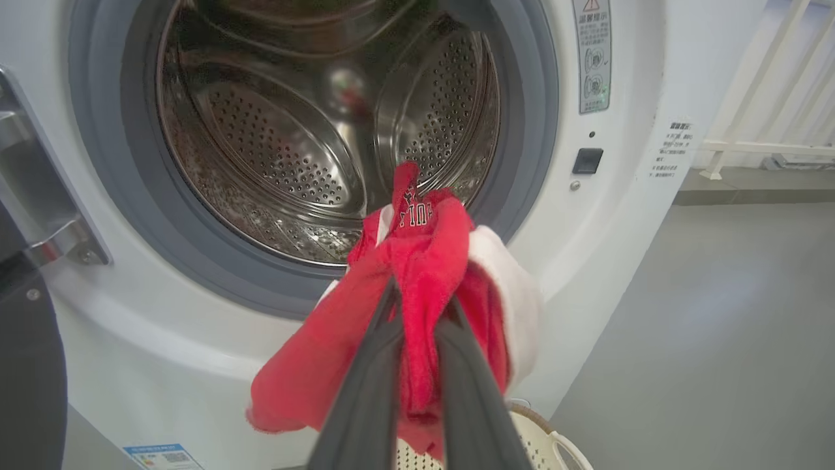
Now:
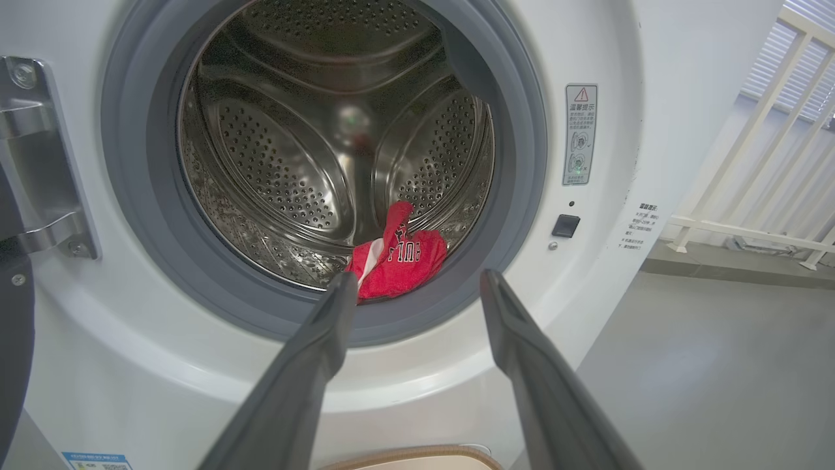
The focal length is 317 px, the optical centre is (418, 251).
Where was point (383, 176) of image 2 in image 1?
[386, 140]
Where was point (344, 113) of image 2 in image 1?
[335, 78]
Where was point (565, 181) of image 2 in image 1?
[582, 109]
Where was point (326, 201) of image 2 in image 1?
[333, 175]
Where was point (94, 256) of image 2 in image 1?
[105, 261]
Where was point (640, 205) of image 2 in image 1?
[671, 125]
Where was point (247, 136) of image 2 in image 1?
[242, 120]
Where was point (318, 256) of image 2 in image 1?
[334, 232]
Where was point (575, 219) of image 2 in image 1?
[597, 152]
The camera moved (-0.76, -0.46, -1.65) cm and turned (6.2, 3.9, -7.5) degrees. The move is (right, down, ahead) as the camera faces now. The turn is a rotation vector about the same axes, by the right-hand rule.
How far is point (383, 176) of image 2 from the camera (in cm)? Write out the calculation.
In image 1: (386, 140)
Lens distortion: small
With the camera's turn undone = (386, 140) rotated by (-6.2, -3.9, 7.5) degrees = (378, 172)
Disparity in x = 378 - 383 = -5 px, too small to triangulate
Estimated depth: about 60.4 cm
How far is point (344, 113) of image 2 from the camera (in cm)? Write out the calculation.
In image 1: (335, 78)
Lens distortion: small
With the camera's turn undone = (335, 78) rotated by (-6.2, -3.9, 7.5) degrees = (337, 107)
Disparity in x = 337 - 344 = -7 px, too small to triangulate
Estimated depth: about 55.1 cm
